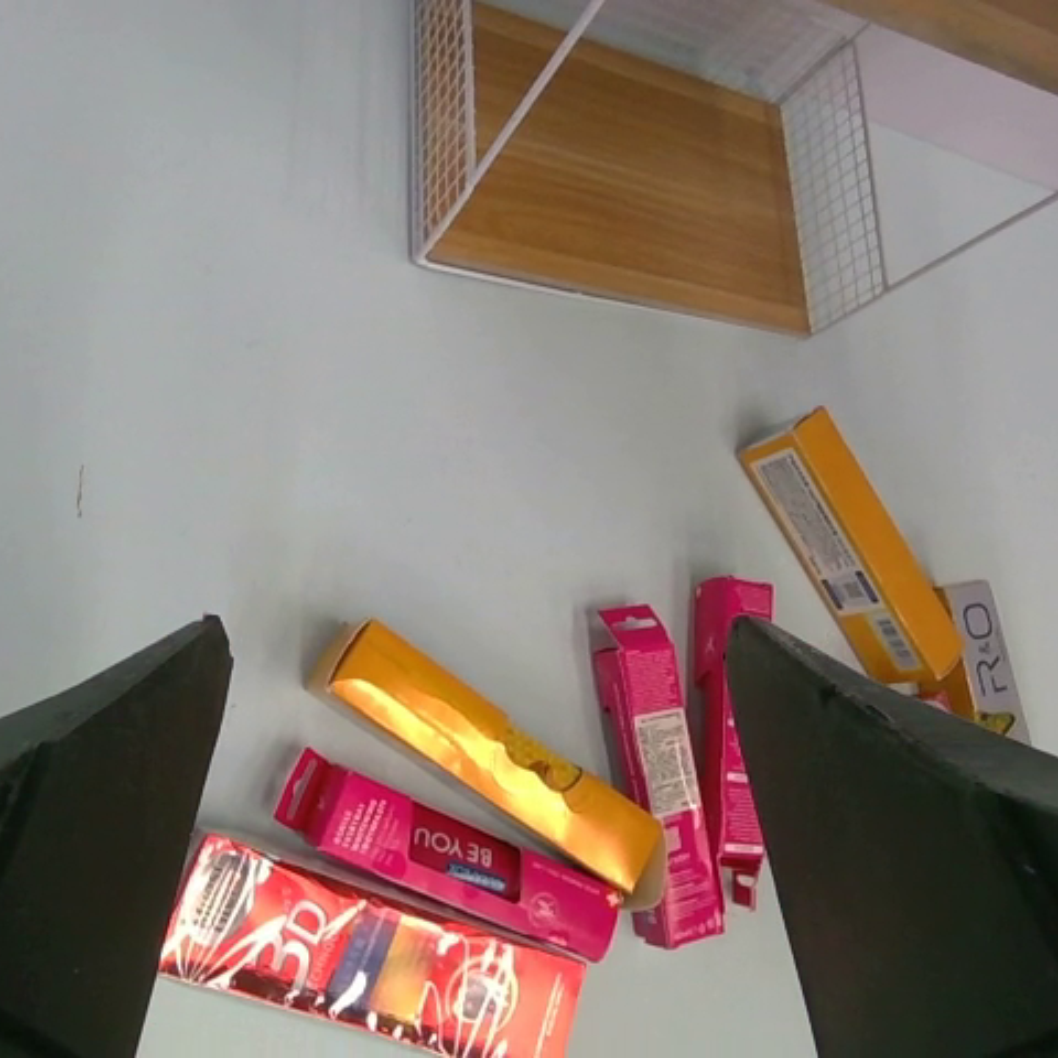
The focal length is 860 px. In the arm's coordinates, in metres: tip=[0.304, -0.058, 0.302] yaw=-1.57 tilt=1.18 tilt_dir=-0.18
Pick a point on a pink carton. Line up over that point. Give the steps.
Pink carton: pixel (366, 825)
Where the gripper would land: (235, 723)
Error right in the image ≈ 0.056 m
Error up in the image ≈ -0.047 m
Image right, in the arm's axes = (cos(yaw), sin(yaw)) = (cos(-1.57), sin(-1.57)) = (0.001, -1.000)
Image up, in the arm's axes = (-sin(yaw), cos(yaw)) = (1.000, 0.001)
Move = error right · image right + error up · image up = 0.056 · (0.001, -1.000) + (-0.047) · (1.000, 0.001) = (-0.047, -0.056) m
Goal = tip + move = (0.304, -0.058) + (-0.047, -0.056) = (0.257, -0.114) m
Distance to move = √((-0.047)² + (-0.056)²) = 0.073 m
Already lined up (within 0.02 m)? 0.073 ≥ 0.02, so no
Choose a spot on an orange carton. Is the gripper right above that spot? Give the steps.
Orange carton: pixel (807, 474)
Where the gripper would land: (235, 723)
Error right in the image ≈ 0.333 m
Error up in the image ≈ 0.154 m
Image right, in the arm's axes = (cos(yaw), sin(yaw)) = (cos(-1.57), sin(-1.57)) = (0.001, -1.000)
Image up, in the arm's axes = (-sin(yaw), cos(yaw)) = (1.000, 0.001)
Move = error right · image right + error up · image up = 0.333 · (0.001, -1.000) + 0.154 · (1.000, 0.001) = (0.154, -0.333) m
Goal = tip + move = (0.304, -0.058) + (0.154, -0.333) = (0.458, -0.391) m
Distance to move = √(0.154² + (-0.333)²) = 0.367 m
Lined up (within 0.02 m)? 0.367 ≥ 0.02, so no
